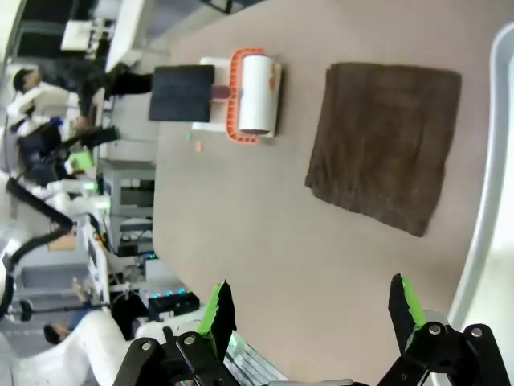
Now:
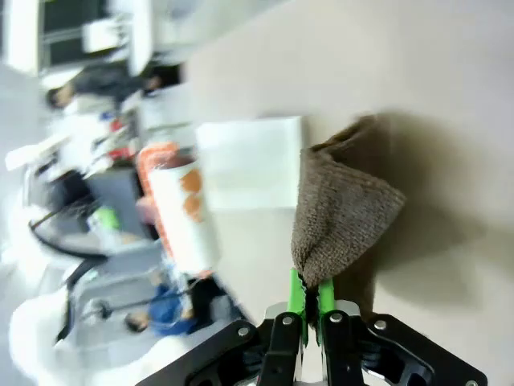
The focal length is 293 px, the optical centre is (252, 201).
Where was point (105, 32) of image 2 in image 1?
[79, 33]
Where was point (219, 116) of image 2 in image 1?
hidden
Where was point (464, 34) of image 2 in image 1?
out of view
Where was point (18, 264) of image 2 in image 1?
out of view
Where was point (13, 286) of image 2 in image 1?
out of view
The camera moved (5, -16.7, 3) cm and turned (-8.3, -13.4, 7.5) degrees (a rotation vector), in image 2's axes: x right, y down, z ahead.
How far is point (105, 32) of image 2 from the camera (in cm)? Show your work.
In image 1: (79, 33)
Lens distortion: too large to triangulate
Depth by eye ≈ 343.2 cm
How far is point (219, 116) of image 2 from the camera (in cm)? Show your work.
In image 1: hidden, so can't triangulate
Depth by eye ≈ 53.5 cm
